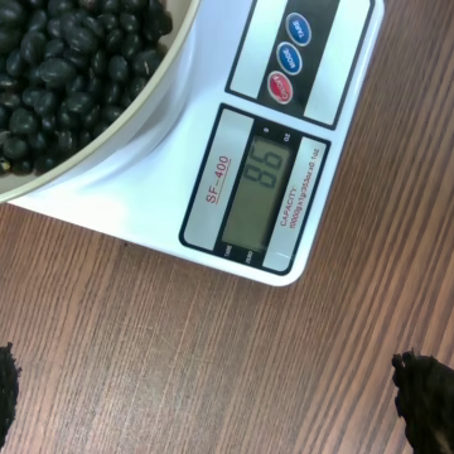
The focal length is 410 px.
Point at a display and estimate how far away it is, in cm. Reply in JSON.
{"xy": [261, 183], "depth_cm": 19.2}
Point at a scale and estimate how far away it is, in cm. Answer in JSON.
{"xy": [208, 193], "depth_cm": 18.9}
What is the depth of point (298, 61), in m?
0.19
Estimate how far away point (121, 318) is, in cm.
21.2
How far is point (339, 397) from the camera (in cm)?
21.2
